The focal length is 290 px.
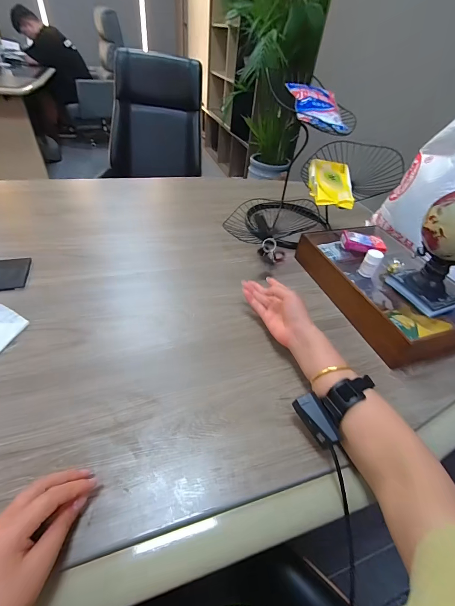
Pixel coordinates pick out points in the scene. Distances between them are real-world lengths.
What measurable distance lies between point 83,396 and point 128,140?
1849mm

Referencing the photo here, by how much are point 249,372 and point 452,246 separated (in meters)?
0.38

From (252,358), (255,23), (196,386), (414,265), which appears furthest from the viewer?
(255,23)

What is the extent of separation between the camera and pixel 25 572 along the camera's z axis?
9.89 inches

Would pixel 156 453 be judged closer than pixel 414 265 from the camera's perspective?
Yes

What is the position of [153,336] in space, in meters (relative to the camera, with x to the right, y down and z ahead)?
(-0.135, 0.061, 0.521)

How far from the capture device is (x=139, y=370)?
18.41 inches

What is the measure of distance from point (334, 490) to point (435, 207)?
45.3 centimetres

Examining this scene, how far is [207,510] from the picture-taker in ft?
1.12

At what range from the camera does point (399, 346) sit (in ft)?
1.61

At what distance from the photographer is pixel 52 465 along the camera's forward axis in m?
0.36

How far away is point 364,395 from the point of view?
1.273ft

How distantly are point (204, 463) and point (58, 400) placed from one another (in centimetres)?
23.0

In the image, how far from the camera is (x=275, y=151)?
2.21m

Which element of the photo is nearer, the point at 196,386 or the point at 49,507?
the point at 49,507

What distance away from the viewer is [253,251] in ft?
2.36

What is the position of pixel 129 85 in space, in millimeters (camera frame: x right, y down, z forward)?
(-572, -1275, 1680)

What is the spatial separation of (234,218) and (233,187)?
0.28 meters

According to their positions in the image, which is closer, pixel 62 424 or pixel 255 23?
pixel 62 424

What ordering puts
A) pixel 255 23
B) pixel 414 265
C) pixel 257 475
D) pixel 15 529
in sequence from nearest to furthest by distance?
pixel 15 529 < pixel 257 475 < pixel 414 265 < pixel 255 23

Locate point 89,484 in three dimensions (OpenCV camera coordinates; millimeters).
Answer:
(-156, 205, 323)

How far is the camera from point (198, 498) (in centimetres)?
34.7
